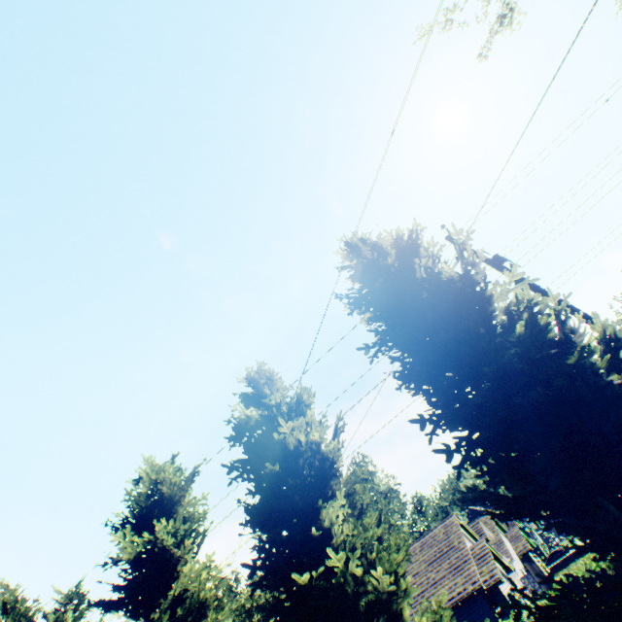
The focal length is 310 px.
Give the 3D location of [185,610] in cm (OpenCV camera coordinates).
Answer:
(-325, 774, 803)

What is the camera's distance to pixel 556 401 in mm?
4559

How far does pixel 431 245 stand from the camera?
802 cm

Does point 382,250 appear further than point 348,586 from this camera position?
Yes

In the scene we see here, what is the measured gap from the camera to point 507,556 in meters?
30.6

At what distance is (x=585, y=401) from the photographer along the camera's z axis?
14.8 ft

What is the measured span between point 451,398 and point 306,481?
4519 mm

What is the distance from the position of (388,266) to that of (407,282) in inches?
70.8

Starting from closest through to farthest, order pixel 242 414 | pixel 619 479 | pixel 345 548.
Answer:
pixel 619 479
pixel 345 548
pixel 242 414

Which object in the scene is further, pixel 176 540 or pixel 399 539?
pixel 176 540

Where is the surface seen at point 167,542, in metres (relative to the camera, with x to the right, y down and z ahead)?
(-4.27, 6.91, 9.27)

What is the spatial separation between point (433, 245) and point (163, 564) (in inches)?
471

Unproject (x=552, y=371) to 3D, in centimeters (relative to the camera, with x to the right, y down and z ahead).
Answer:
(382, 96, 492)

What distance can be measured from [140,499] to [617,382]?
12.9 m

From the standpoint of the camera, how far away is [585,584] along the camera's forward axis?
13.1 feet

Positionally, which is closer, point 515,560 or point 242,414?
point 242,414

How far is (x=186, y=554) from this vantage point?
9.67m

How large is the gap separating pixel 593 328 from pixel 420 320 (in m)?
3.05

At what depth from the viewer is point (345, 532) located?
658 cm

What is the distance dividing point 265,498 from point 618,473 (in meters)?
6.57

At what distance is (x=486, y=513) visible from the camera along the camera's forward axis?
5602mm

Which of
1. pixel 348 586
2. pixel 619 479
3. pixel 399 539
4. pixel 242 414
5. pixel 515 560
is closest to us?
pixel 619 479

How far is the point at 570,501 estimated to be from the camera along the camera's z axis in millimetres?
4680
